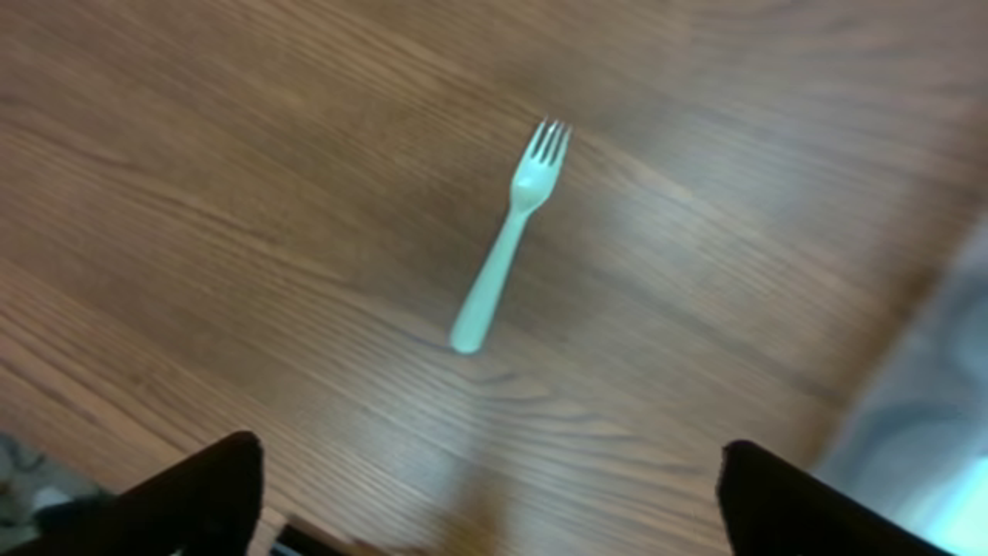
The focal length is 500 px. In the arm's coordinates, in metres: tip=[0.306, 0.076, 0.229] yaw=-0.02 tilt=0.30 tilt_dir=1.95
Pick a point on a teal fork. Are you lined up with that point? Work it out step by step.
Teal fork: pixel (536, 175)
Where the gripper would land: (539, 265)
Offset right in the picture ≈ -0.002 m
Offset up in the picture ≈ 0.058 m
Picture right, in the arm's axes = (cos(yaw), sin(yaw)) = (cos(-0.02), sin(-0.02)) = (1.000, -0.020)
Picture up, in the arm's axes = (-sin(yaw), cos(yaw)) = (0.020, 1.000)
Move = offset right × picture right + offset up × picture up = -0.002 × (1.000, -0.020) + 0.058 × (0.020, 1.000) = (-0.001, 0.058) m
Goal = tip + move = (0.306, 0.076) + (-0.001, 0.058) = (0.305, 0.134) m
Length of the move = √((-0.001)² + 0.058²) = 0.058 m
Lined up (within 0.02 m)? 0.058 ≥ 0.02, so no
